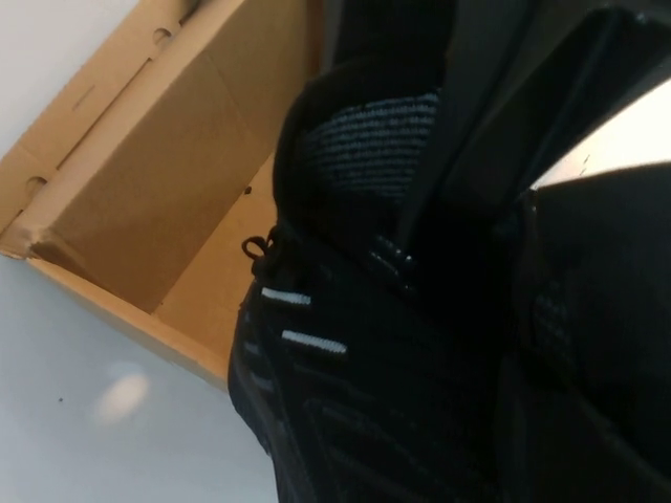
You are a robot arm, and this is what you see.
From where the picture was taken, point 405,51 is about 149 mm away.
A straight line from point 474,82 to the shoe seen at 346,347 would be 72 mm long.
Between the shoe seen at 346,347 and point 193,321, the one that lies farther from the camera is point 193,321.
